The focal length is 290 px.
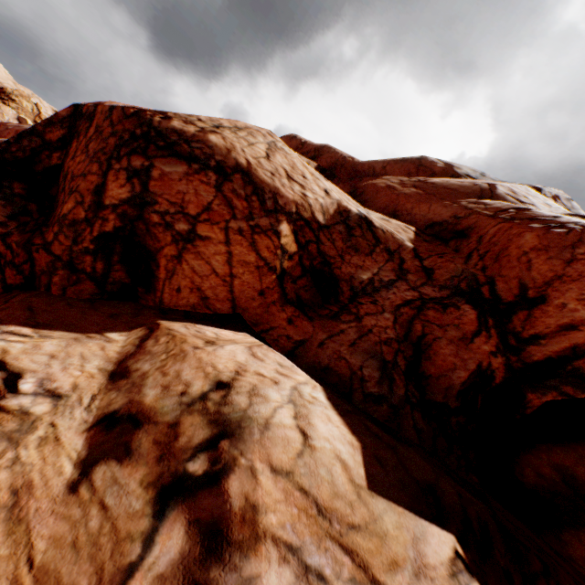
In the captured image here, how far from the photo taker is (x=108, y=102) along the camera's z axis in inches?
433

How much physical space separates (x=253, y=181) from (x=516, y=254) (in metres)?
8.06

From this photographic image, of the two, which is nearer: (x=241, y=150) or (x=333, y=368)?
(x=333, y=368)

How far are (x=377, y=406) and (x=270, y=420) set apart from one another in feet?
14.6

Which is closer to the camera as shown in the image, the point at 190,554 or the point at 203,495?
the point at 190,554

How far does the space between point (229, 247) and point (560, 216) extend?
34.5 feet

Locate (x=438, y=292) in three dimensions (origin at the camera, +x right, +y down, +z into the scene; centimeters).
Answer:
(479, -2, 961)

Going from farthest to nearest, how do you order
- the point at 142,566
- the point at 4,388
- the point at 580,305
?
the point at 580,305
the point at 4,388
the point at 142,566

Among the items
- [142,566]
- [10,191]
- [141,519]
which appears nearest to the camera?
[142,566]

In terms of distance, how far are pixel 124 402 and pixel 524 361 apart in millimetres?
9860

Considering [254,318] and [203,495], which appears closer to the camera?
[203,495]

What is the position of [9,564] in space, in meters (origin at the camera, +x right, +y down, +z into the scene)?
(-2.76, 2.65, 2.86)

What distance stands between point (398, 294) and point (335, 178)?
13.9 metres

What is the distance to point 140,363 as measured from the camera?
5.50m

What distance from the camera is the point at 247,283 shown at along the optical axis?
26.9 ft

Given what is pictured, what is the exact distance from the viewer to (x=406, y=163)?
19844 mm

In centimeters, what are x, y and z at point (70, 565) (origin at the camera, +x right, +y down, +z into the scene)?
(-220, 271, 291)

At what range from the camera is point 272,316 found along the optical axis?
854 centimetres

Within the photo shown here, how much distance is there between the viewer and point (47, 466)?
3621mm

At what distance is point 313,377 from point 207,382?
285cm

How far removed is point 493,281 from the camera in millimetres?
9039

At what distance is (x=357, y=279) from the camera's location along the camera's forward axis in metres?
9.31

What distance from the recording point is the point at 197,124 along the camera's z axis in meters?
8.96
